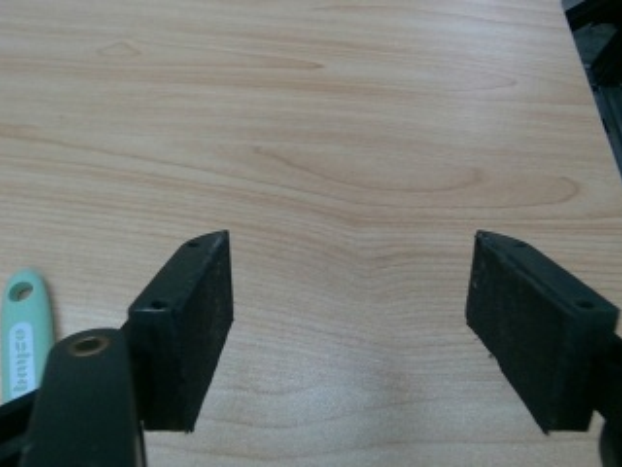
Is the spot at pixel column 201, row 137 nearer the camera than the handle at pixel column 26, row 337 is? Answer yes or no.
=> No
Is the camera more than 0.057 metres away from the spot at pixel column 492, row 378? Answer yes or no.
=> Yes
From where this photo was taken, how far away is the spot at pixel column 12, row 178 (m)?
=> Estimated at 0.174 metres.
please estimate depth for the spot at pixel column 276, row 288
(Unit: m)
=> Maybe 0.155 metres.
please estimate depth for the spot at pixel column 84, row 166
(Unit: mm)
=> About 178 millimetres.
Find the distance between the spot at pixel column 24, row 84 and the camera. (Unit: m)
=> Around 0.199 metres.
